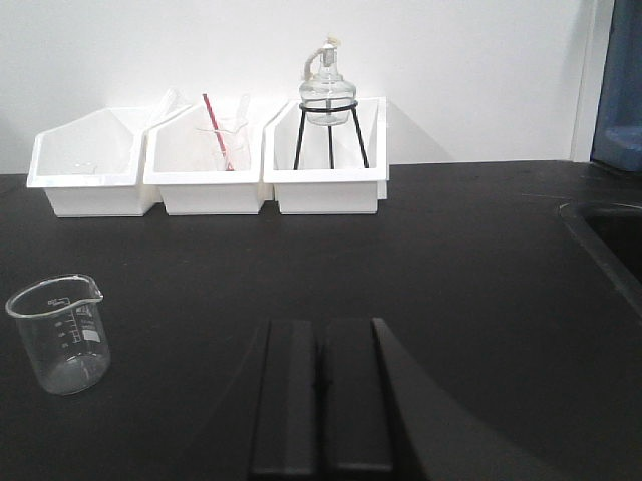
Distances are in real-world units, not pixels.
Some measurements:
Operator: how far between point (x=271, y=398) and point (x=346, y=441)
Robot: 0.015 metres
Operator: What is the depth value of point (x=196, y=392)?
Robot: 0.374 metres
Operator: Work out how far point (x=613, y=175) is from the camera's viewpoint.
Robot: 0.736 metres
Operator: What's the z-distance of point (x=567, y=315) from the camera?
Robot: 0.433 metres
